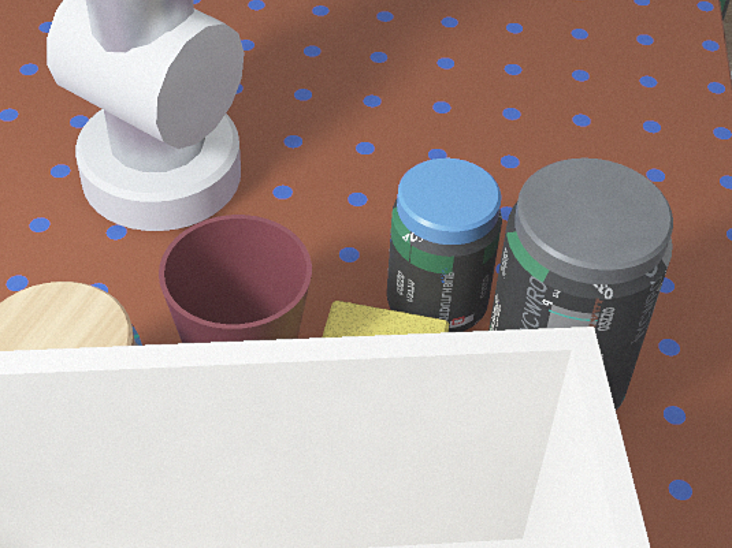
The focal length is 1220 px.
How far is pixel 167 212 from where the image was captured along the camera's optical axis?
78.3 centimetres

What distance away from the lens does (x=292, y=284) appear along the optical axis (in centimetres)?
69.8

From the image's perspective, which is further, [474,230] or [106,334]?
[474,230]

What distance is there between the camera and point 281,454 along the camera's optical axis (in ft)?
1.881

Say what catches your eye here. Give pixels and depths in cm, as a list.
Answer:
- cup [236, 280]: 71.9 cm
- jar [586, 258]: 59.9 cm

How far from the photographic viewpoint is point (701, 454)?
0.697m

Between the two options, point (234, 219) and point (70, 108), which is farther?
point (70, 108)

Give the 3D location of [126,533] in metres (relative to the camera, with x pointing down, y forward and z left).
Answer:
(0.132, 0.617, 0.121)

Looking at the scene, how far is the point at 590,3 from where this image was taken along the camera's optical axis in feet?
3.212

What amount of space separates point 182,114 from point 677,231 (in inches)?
13.23

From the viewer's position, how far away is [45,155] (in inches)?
33.20

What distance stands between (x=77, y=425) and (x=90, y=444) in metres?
0.016

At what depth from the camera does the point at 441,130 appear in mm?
873

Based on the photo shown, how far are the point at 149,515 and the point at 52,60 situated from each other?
0.298 m

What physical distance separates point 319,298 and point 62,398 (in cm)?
26.2

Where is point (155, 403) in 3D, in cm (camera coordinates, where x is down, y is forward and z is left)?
(5.7, 53.5, 9.3)

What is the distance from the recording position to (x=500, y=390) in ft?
1.796
